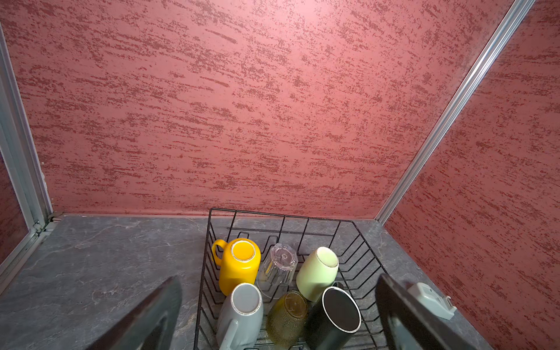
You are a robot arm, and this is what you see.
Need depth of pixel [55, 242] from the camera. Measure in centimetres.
43.2

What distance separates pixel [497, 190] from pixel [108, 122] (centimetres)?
110.8

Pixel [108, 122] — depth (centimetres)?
44.1

